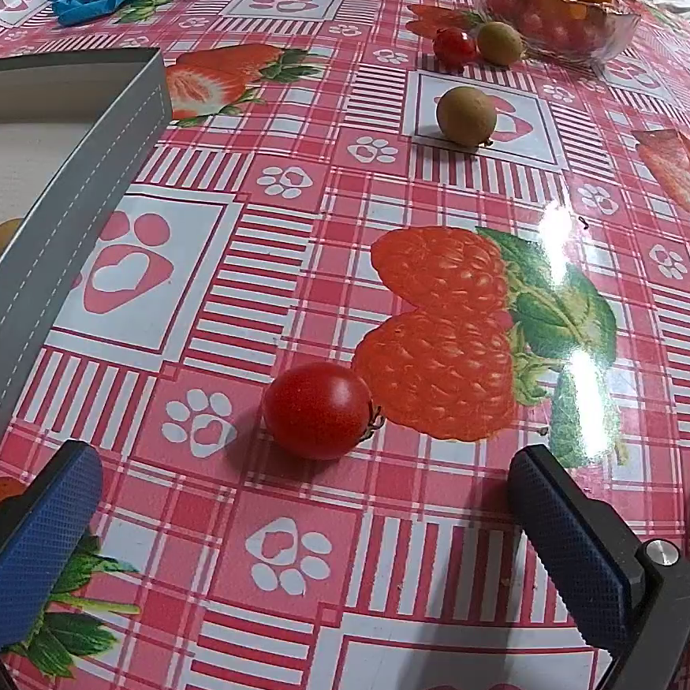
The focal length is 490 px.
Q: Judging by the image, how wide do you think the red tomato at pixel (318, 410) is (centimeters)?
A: 2.3cm
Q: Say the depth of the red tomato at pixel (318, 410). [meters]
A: 0.101m
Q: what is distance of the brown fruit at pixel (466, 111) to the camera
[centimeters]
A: 17.2cm
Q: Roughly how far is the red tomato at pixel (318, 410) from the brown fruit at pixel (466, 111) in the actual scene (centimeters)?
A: 13.6cm
